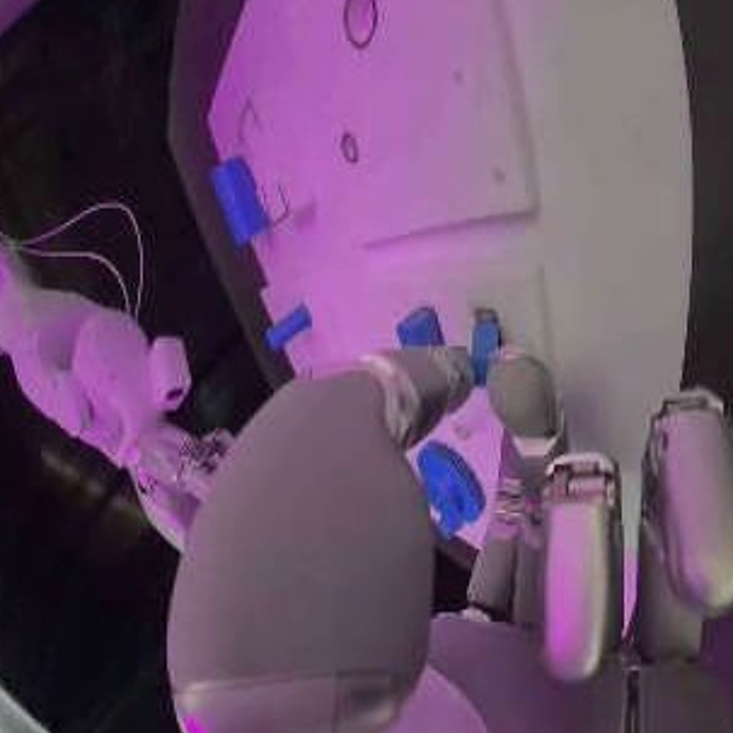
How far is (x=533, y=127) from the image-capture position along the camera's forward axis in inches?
3.38

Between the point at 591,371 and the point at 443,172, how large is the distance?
82mm

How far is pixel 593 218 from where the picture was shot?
3.22 inches

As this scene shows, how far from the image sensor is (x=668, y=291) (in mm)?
69

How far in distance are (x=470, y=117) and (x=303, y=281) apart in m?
0.195

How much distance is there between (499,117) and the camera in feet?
0.291

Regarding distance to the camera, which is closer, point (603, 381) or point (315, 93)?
point (603, 381)

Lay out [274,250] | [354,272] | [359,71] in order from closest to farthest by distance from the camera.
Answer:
[359,71] < [354,272] < [274,250]

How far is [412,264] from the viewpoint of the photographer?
0.157m

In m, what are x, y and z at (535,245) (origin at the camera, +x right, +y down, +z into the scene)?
(0.057, -0.036, 0.102)

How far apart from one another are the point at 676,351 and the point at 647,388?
0.016 metres

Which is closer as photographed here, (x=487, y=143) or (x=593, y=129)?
(x=593, y=129)

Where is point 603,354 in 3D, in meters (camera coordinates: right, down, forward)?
(0.082, -0.006, 0.096)

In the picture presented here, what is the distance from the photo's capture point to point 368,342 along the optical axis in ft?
0.742

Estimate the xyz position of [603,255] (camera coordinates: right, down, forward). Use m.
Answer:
(0.071, -0.031, 0.083)

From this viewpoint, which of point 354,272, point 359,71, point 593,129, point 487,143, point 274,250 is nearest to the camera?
point 593,129

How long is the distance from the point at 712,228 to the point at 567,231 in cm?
4.6

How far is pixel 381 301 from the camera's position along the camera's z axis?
0.193 meters

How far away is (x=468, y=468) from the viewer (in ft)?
0.677

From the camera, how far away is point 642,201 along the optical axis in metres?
0.067

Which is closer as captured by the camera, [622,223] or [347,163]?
[622,223]

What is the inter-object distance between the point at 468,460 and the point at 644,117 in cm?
18.3
